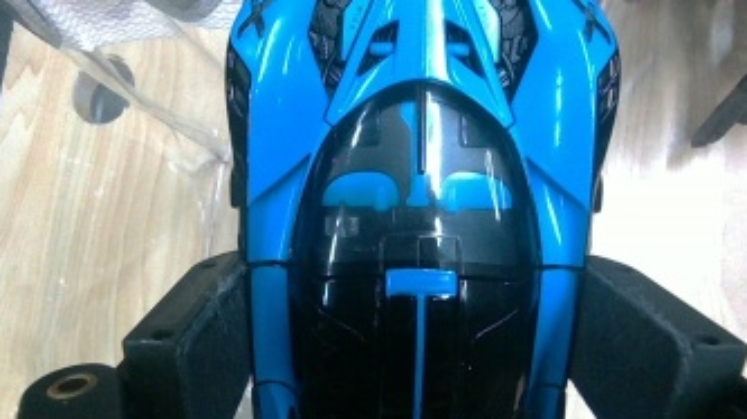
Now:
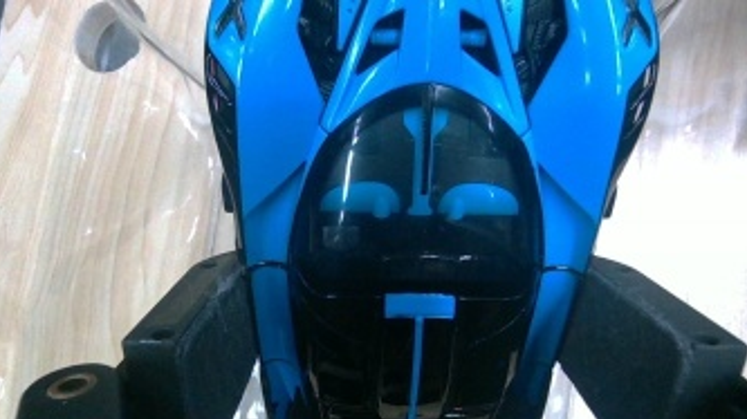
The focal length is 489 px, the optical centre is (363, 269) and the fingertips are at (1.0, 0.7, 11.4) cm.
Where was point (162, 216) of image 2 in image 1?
[159, 254]
